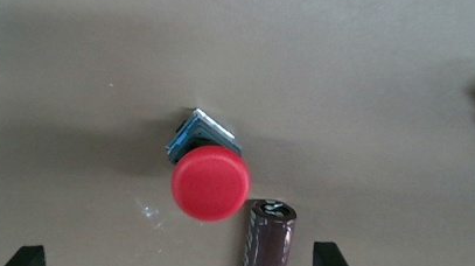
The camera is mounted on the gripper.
Query: If the dark cylinder @ (266, 250) is the target, is a leftward correction in the camera view the wrong move?
Result: yes
Query: With y growing downward, would a filter keeping objects whose y is greater than the y of the dark cylinder @ (266, 250) keep the red button @ (209, 183)?
Result: no
